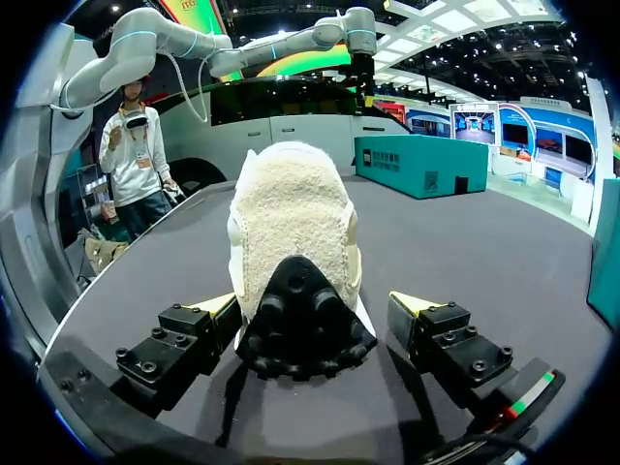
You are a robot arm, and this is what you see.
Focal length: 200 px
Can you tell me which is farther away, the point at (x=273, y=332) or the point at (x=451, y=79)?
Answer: the point at (x=451, y=79)
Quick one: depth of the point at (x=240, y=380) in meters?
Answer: The camera is 0.094 m from the point at (x=240, y=380).
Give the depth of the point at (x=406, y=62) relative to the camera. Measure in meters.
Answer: The camera is 4.456 m from the point at (x=406, y=62).
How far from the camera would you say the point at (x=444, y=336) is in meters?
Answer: Close to 0.055 m.
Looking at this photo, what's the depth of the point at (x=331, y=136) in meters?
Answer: 2.460 m.
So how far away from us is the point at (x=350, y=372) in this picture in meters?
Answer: It's 0.099 m away.
